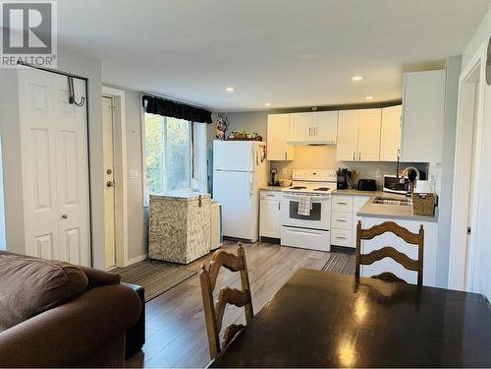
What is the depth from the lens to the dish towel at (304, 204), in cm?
502.1
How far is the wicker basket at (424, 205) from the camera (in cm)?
299.6
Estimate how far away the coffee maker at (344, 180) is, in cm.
539.1
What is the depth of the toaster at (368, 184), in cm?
525.8
